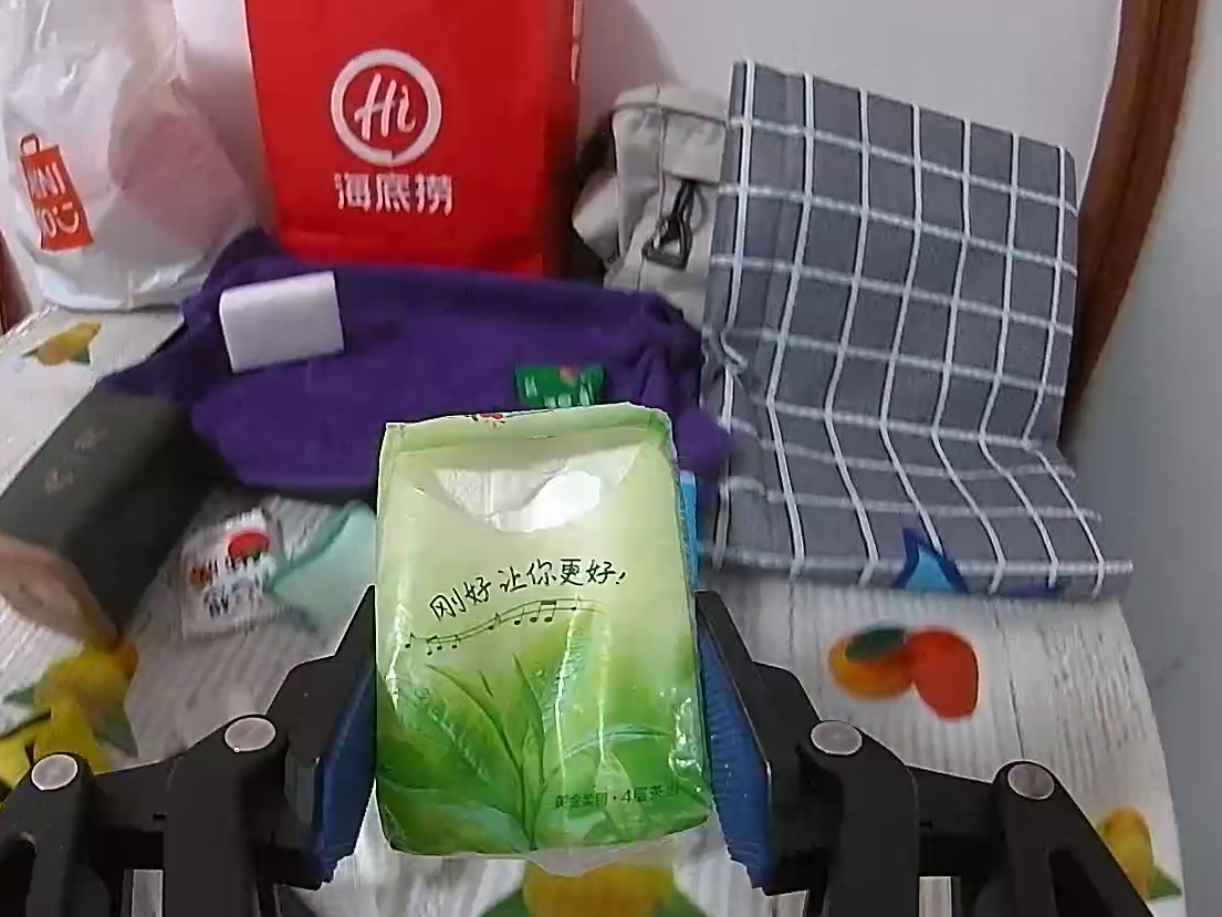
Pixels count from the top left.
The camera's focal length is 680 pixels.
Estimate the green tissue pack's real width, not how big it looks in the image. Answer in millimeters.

49 mm

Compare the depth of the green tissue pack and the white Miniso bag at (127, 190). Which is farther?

the white Miniso bag

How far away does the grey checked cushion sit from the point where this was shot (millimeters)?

369 mm

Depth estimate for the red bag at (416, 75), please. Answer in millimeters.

414 mm

